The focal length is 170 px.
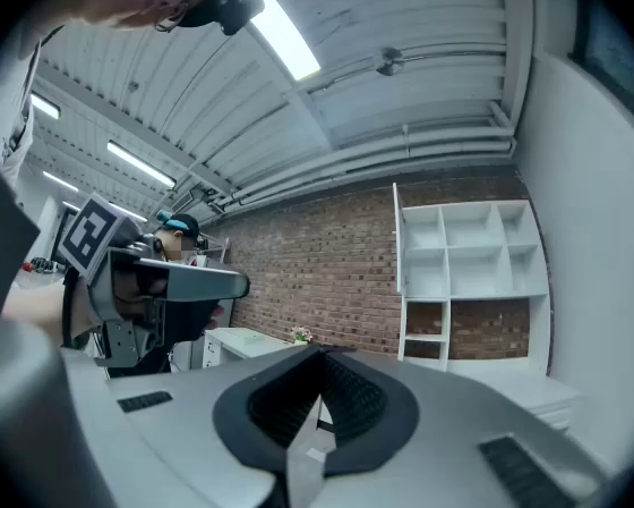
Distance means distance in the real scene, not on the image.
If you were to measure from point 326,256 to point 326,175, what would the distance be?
2.869 feet

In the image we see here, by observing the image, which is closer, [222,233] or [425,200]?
[425,200]

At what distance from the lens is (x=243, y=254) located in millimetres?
2436

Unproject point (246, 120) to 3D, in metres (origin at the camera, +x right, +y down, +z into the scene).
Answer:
(-0.775, -1.457, 1.527)

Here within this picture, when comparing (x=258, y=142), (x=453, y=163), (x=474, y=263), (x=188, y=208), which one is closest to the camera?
(x=474, y=263)

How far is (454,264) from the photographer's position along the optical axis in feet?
3.512

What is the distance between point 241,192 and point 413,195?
212.0 cm

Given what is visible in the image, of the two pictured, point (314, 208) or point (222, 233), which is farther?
point (222, 233)

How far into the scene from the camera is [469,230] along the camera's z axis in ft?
3.507

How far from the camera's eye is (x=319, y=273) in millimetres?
1707

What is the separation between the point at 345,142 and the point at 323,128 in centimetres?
35.8

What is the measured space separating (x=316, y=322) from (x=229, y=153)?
7.839ft

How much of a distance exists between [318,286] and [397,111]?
1.870m

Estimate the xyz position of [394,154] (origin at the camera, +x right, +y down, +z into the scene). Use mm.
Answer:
(699, -906, 1349)

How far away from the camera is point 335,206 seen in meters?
1.862

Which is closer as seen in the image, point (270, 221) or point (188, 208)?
point (270, 221)

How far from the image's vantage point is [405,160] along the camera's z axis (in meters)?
1.415

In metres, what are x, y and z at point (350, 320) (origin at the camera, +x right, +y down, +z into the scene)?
(0.292, 0.581, 1.413)

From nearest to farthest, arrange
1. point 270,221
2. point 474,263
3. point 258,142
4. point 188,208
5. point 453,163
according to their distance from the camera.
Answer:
1. point 474,263
2. point 453,163
3. point 258,142
4. point 270,221
5. point 188,208

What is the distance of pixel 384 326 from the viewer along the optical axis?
126.2 cm

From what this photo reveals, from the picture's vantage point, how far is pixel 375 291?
1383 mm

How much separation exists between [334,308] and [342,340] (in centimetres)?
29.4

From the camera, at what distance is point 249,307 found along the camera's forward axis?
2.059 meters
